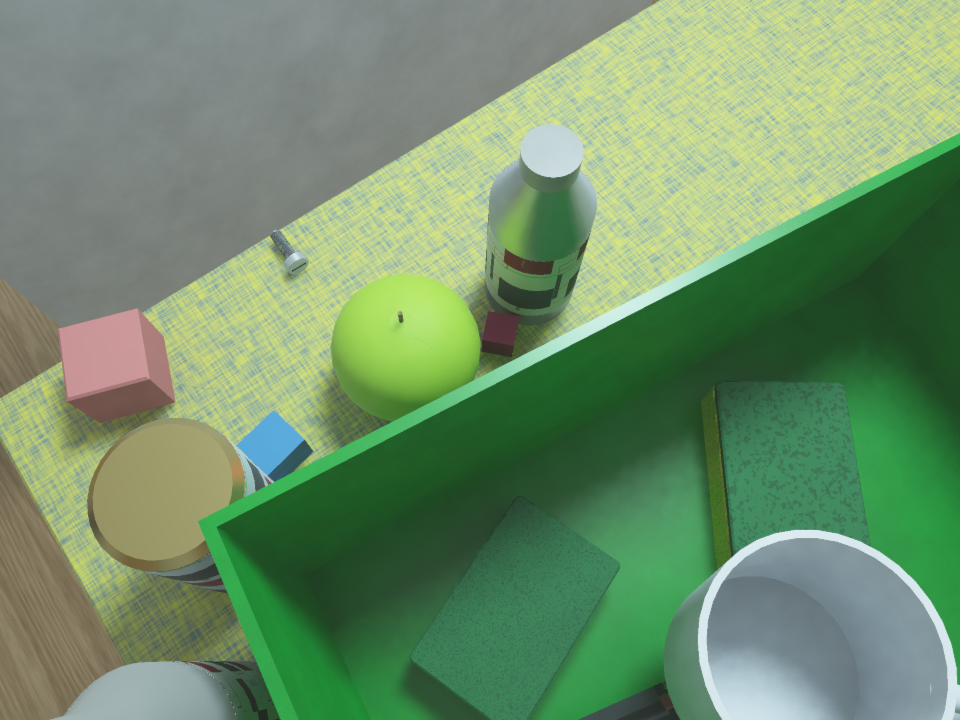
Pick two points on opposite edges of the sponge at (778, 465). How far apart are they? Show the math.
Real span ≈ 7.9 cm
Edge pixels: (708, 477), (855, 454)
Span in the image = √((855 - 708)² + (477 - 454)²) = 149 px
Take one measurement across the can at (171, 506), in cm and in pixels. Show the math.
Real span ≈ 6.4 cm
Edge pixels: (144, 571), (206, 424)
Span in the image = √((206 - 144)² + (571 - 424)²) = 160 px
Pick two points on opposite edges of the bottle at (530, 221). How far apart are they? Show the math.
Real span ≈ 5.4 cm
Edge pixels: (488, 210), (588, 238)
Span in the image = √((588 - 488)² + (238 - 210)²) = 104 px
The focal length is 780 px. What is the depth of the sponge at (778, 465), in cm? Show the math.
Distance = focal length · real span / span in the image = 780 · 7.9 / 149 = 41.4 cm
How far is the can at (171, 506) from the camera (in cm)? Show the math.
Distance = focal length · real span / span in the image = 780 · 6.4 / 160 = 31.2 cm
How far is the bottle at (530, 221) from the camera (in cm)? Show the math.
Distance = focal length · real span / span in the image = 780 · 5.4 / 104 = 40.5 cm
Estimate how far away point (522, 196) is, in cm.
38.7
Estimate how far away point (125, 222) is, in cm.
82.9
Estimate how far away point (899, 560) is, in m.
0.44
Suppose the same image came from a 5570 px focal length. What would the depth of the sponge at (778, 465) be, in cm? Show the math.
Distance = focal length · real span / span in the image = 5570 · 7.9 / 149 = 295.3 cm
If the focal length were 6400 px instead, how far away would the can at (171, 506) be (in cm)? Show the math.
Distance = focal length · real span / span in the image = 6400 · 6.4 / 160 = 256.0 cm
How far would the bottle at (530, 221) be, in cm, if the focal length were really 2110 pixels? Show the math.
Distance = focal length · real span / span in the image = 2110 · 5.4 / 104 = 109.6 cm
